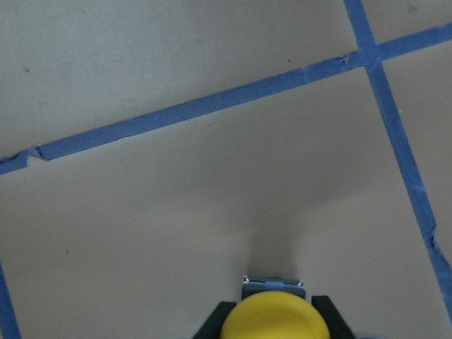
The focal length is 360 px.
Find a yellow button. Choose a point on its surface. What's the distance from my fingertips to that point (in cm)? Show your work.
Where the fingertips would meet: at (271, 319), depth ≈ 16.0 cm
Yellow button: at (275, 333), depth ≈ 13.3 cm
Ahead = object depth - fingertip depth = 13.3 - 16.0 = -2.7 cm
Right of the fingertips ≈ -0.1 cm
Down from the fingertips ≈ -0.5 cm
Straight-line distance = √(ahead² + right² + down²) = √((-2.7)² + (-0.1)² + (-0.5)²) = 2.7 cm
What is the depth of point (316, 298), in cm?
15.7
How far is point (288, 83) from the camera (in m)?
0.212
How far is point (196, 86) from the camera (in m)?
0.212
